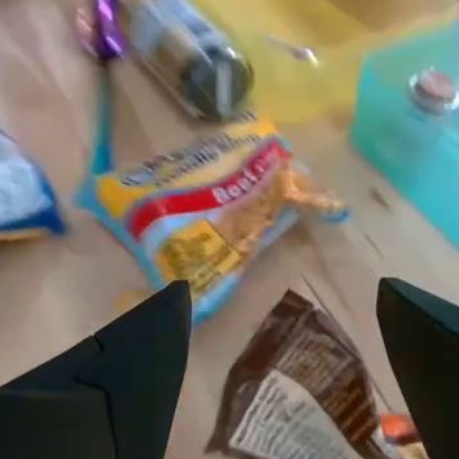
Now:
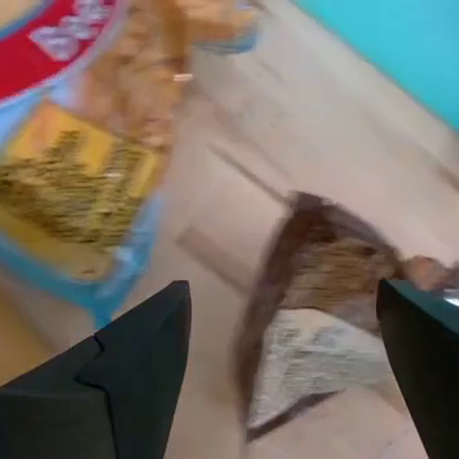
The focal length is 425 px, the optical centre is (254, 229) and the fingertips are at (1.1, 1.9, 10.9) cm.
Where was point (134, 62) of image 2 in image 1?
[249, 211]
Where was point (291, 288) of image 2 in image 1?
[283, 358]
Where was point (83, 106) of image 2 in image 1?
[218, 225]
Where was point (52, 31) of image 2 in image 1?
[222, 190]
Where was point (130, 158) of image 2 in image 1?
[225, 253]
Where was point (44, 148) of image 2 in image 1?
[191, 237]
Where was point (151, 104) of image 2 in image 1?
[247, 231]
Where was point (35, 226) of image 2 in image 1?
[172, 269]
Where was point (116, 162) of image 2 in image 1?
[218, 252]
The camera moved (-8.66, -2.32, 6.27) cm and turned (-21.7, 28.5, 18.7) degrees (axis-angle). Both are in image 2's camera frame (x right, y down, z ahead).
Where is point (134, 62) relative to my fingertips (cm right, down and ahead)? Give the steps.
Match in image 1: (249, 211)
Lens distortion: small
With the camera's turn undone = (249, 211) rotated by (21.7, -28.5, -18.7) degrees = (-34, 66)
Disparity in x = -34 - 134 = -168 px
Pixels from centre = -34 - 254 = -288 px
Depth = (focal length × move right - pixels from centre × move ahead) / disparity = (425 × (-8.66) - (-288) × 6.27) / (-168) = (-3680.5 - (-1805.76)) / (-168) = -1874.74 / (-168) = 11.2 cm
Right of the camera = (x - centre x) × depth / focal length = (134 - 254) × 11.2 / 425 = -3.2 cm
Down from the camera = (y - centre y) × depth / focal length = (62 - 229) × 11.2 / 425 = -4.4 cm
From the fingertips = (right, down, depth) - fingertips = (-3.2, -4.4, 11.2) - (1.1, 1.9, 10.9) = (-4.3, -6.3, 0.3) cm
Would the fingertips close on that exact spot? no
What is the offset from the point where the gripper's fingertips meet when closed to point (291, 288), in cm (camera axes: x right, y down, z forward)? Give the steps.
Match in image 1: (283, 358)
Lens distortion: small
With the camera's turn undone = (283, 358) rotated by (21.7, -28.5, -18.7) degrees = (80, 216)
Disparity in x = 80 - 291 = -211 px
Pixels from centre = 80 - 254 = -174 px
Depth = (focal length × move right - pixels from centre × move ahead) / disparity = (425 × (-8.66) - (-174) × 6.27) / (-211) = (-3680.5 - (-1090.98)) / (-211) = -2589.52 / (-211) = 12.3 cm
Right of the camera = (x - centre x) × depth / focal length = (291 - 254) × 12.3 / 425 = 1.1 cm
Down from the camera = (y - centre y) × depth / focal length = (288 - 229) × 12.3 / 425 = 1.7 cm
From the fingertips = (right, down, depth) - fingertips = (1.1, 1.7, 12.3) - (1.1, 1.9, 10.9) = (0.0, -0.2, 1.4) cm
Would the fingertips close on that exact spot? maybe
